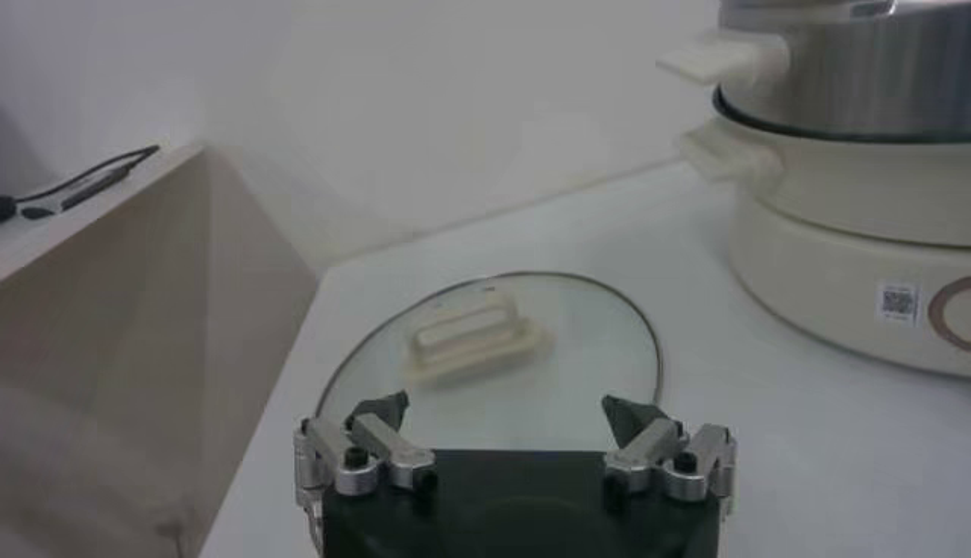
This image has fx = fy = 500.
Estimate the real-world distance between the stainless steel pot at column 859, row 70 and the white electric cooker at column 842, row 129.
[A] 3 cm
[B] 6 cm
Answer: A
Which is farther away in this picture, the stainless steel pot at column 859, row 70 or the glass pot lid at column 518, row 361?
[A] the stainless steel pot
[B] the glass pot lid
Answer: B
